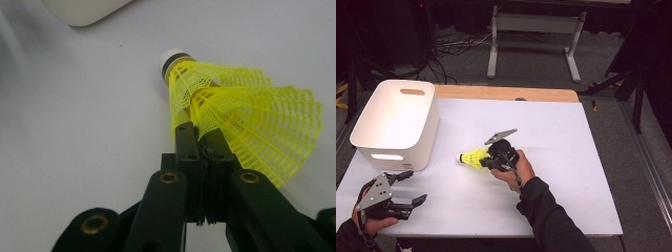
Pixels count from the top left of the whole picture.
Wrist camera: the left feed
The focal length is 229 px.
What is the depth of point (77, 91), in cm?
19.4
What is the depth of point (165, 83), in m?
0.183
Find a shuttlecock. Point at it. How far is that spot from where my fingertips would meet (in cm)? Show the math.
Where the fingertips would meet: at (195, 139), depth ≈ 11.2 cm
Shuttlecock: at (228, 112), depth ≈ 14.7 cm
Ahead = object depth − fingertip depth = 14.7 − 11.2 = 3.5 cm
Right of the fingertips ≈ 2.4 cm
Down from the fingertips ≈ -1.5 cm
Total distance = √(ahead² + right² + down²) = √(3.5² + 2.4² + (-1.5)²) = 4.5 cm
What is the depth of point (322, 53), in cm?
17.2
